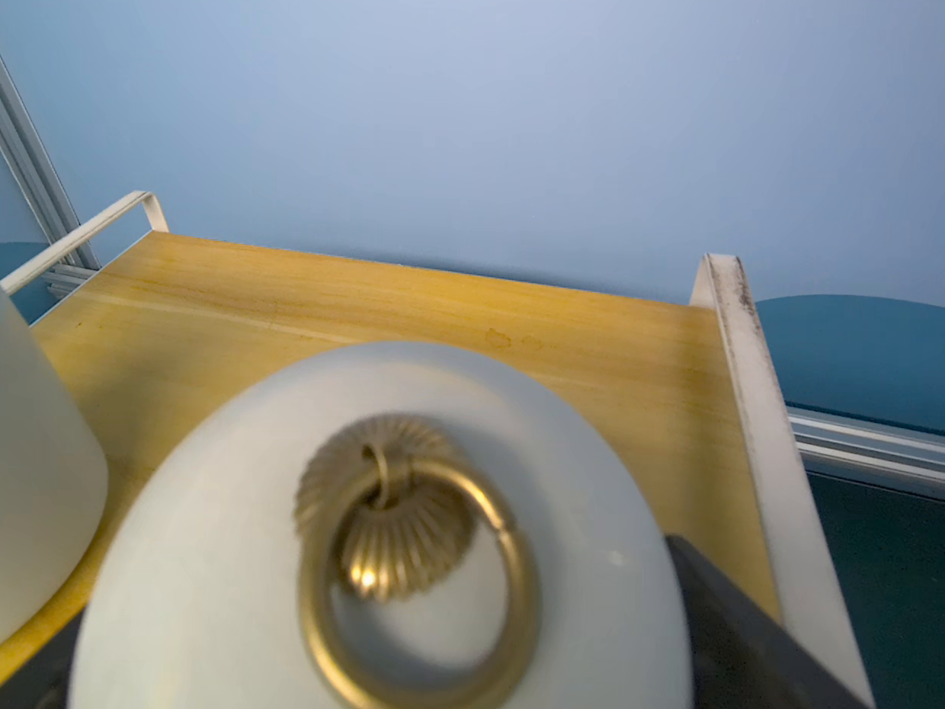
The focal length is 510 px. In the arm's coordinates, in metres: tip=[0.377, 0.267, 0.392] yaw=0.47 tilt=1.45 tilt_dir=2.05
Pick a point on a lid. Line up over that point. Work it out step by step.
Lid: at (243, 660)
Spot straight below the gripper: (400, 585)
Offset right in the picture ≈ -0.015 m
Offset up in the picture ≈ -0.025 m
Picture right, in the arm's axes = (cos(yaw), sin(yaw)) = (cos(0.47), sin(0.47)) = (0.892, 0.453)
Picture up, in the arm's axes = (-sin(yaw), cos(yaw)) = (-0.453, 0.892)
Move = offset right × picture right + offset up × picture up = -0.015 × (0.892, 0.453) + (-0.025) × (-0.453, 0.892) = (-0.002, -0.029) m
New position = tip + move = (0.377, 0.267) + (-0.002, -0.029) = (0.375, 0.238) m
Length of the move = √((-0.002)² + (-0.029)²) = 0.029 m
Lined up to begin with (within 0.02 m)? 0.029 ≥ 0.02, so no
